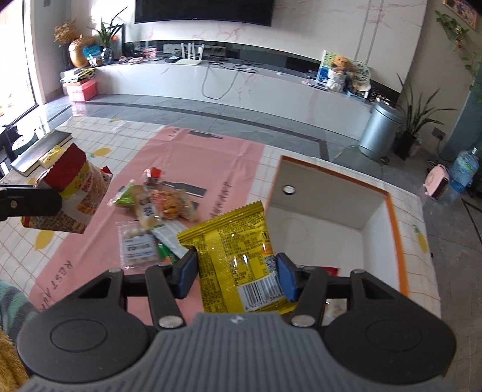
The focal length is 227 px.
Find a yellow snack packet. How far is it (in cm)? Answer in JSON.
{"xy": [238, 250], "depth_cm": 13.1}
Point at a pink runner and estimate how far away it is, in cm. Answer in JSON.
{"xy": [211, 157], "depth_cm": 52.6}
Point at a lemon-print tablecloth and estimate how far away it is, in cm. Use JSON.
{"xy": [97, 133], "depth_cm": 56.9}
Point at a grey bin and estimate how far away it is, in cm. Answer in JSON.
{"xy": [380, 133], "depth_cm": 130.0}
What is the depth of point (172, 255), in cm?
32.5
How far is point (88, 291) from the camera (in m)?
0.065
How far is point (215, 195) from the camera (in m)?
0.447
